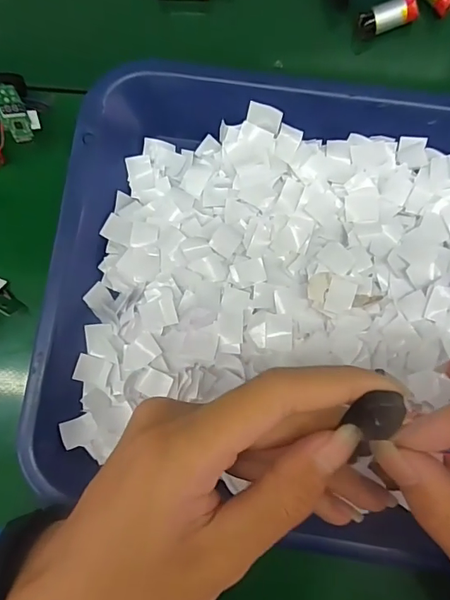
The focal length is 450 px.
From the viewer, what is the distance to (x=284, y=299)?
0.853 ft

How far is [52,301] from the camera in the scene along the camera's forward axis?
0.822ft

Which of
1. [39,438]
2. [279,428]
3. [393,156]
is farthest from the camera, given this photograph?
[393,156]

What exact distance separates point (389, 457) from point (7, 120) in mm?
271

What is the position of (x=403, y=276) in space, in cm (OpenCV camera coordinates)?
(10.2, -1.3, 25.5)

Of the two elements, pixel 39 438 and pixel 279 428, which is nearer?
pixel 279 428

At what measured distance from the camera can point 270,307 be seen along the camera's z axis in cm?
26.1

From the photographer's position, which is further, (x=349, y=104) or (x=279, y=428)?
(x=349, y=104)

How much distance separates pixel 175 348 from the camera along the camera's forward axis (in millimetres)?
256

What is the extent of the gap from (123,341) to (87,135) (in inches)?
4.60

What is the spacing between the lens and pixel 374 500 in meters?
0.17

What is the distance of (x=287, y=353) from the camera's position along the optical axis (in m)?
0.26

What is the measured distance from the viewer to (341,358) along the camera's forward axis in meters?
0.25

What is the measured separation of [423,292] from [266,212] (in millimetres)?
101

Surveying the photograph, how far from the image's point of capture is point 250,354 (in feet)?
0.84

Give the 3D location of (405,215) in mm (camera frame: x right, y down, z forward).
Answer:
(108, -50, 267)

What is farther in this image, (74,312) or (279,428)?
(74,312)

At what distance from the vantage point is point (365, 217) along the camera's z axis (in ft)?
0.87

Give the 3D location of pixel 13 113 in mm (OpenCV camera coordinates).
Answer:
(-124, -109, 278)

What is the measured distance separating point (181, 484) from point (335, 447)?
0.170 ft

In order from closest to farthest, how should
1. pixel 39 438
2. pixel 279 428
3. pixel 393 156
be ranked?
pixel 279 428 → pixel 39 438 → pixel 393 156

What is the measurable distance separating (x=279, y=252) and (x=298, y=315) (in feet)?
0.12

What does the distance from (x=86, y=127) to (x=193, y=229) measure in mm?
81
